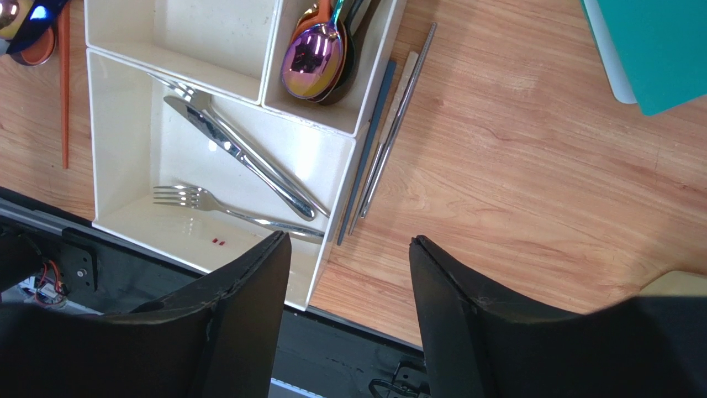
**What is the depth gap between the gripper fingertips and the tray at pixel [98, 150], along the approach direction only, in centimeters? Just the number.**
15.1

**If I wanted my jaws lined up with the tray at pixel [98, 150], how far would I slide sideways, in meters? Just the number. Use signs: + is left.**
0.224

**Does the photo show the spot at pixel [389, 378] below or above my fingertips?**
below

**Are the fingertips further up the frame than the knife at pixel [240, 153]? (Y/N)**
N

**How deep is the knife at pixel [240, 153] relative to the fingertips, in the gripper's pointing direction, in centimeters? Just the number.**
17.8

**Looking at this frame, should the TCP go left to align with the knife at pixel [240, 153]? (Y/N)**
Y

